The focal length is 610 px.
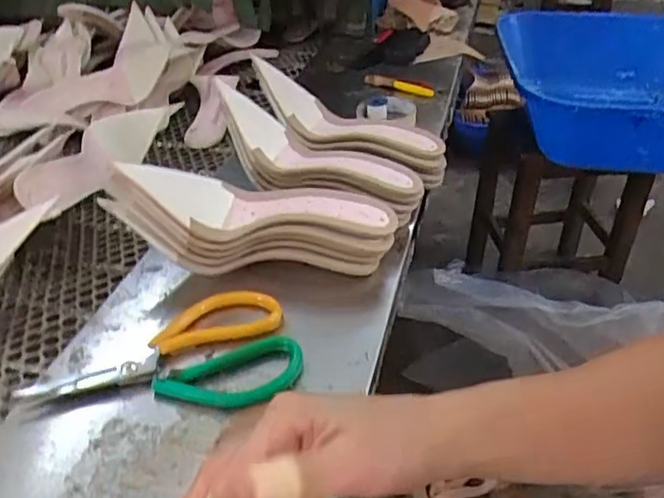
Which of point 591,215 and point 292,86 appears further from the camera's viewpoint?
point 591,215

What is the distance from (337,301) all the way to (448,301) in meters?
0.55

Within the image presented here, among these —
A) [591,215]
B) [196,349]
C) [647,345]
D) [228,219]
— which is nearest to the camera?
[647,345]

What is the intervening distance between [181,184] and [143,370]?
16.1 cm

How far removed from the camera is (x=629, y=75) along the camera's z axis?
1413mm

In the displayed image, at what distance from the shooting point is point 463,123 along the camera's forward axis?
198.4 cm

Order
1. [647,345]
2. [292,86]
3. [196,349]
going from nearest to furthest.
[647,345], [196,349], [292,86]

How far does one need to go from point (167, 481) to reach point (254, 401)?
0.246ft

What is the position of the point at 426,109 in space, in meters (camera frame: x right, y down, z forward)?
(0.124, -0.184, 0.799)

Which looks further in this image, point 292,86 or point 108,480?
point 292,86

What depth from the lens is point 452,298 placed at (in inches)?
40.61

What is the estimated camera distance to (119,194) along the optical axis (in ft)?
1.63

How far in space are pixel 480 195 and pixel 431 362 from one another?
1.760ft

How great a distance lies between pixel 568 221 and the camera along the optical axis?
1.63 metres

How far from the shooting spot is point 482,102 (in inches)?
81.19

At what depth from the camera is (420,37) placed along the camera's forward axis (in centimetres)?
95.6

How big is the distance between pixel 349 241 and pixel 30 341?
0.887ft

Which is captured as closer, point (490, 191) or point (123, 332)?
point (123, 332)

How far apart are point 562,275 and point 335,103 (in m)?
0.81

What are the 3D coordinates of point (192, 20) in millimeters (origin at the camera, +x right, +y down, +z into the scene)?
(-222, -364, 967)

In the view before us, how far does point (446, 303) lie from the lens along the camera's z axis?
41.40 inches

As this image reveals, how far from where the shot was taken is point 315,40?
1.09 m

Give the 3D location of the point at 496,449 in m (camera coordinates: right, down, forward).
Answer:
(0.081, 0.099, 0.299)
